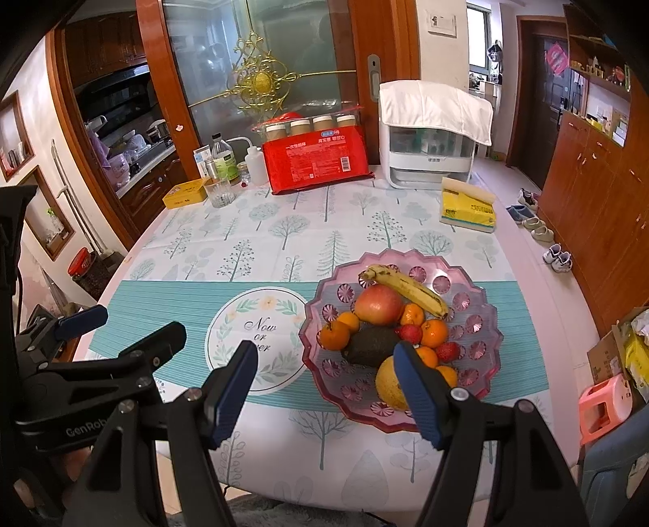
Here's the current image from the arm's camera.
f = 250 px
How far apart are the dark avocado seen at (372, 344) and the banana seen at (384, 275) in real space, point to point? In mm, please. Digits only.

100

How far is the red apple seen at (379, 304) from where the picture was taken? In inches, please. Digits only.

12.9

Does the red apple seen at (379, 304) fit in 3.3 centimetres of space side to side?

No.

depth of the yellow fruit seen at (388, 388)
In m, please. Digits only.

0.245

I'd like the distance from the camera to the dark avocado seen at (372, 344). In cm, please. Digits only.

30.6

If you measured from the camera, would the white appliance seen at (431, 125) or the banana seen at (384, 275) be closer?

banana

